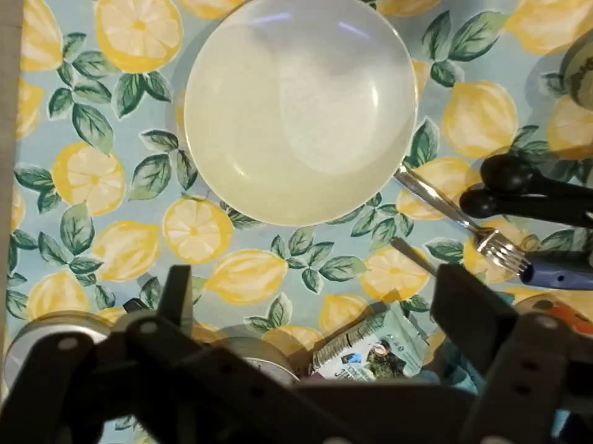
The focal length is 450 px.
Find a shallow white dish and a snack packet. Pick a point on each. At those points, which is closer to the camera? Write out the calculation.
Shallow white dish: pixel (300, 118), depth ~ 44.2 cm
Snack packet: pixel (375, 349), depth ~ 50.8 cm
Depths: 44.2 < 50.8
Closer to the camera: shallow white dish
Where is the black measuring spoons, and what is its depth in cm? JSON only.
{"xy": [543, 192], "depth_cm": 42.5}
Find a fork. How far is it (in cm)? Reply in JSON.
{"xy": [450, 210], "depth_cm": 47.7}
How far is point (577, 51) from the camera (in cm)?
42.8
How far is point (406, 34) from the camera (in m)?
0.422
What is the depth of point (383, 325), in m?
0.496
